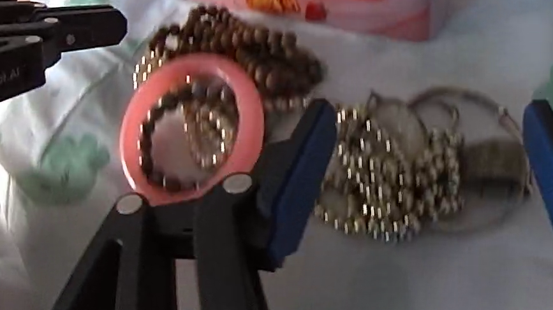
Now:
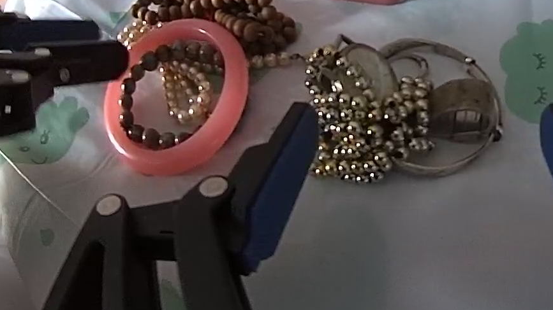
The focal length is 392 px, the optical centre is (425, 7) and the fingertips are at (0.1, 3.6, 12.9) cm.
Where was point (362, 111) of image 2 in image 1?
[393, 174]
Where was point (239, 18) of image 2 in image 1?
[261, 62]
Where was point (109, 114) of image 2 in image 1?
[125, 149]
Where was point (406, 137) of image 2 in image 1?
[437, 198]
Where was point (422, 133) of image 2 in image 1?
[453, 193]
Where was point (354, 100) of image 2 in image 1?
[385, 164]
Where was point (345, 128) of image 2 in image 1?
[375, 188]
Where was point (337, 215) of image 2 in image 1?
[367, 271]
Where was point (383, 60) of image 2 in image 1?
[412, 112]
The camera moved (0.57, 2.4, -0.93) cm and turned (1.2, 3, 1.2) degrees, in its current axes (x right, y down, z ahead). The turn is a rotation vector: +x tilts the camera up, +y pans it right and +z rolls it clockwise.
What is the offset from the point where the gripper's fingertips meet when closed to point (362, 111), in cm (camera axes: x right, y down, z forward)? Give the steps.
In image 1: (393, 174)
Lens distortion: too large to triangulate
Estimated depth: about 13.2 cm
Right of the camera = (x - centre x) * depth / focal length = (362 - 425) * 13.2 / 392 = -2.1 cm
Down from the camera = (y - centre y) * depth / focal length = (111 - 7) * 13.2 / 392 = 3.5 cm
From the fingertips = (right, down, depth) - fingertips = (-2.1, 3.5, 13.2) - (0.1, 3.6, 12.9) = (-2.2, -0.1, 0.3) cm
Would closing now pinch that exact spot? maybe
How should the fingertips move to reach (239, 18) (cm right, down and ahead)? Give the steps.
In image 1: (261, 62)
Lens distortion: significant, but it mostly cancels in the depth
Without the rotation = (261, 62) rotated by (-1.2, -3, -1.2) degrees = (237, 76)
Shift in y = 76 - 18 = 58 px
Pixels from centre = 76 - 7 = 69 px
Depth = (focal length * move down - pixels from centre * move ahead) / shift = (392 * 2.4 - 69 * (-0.93)) / 58 = (940.8 - (-64.17)) / 58 = 1004.97 / 58 = 17.3 cm
Right of the camera: about -8.9 cm
Down from the camera: about 0.6 cm
From the fingertips = (right, down, depth) - fingertips = (-8.9, 0.6, 17.3) - (0.1, 3.6, 12.9) = (-9.0, -3.0, 4.4) cm
Would closing now pinch that exact spot? no
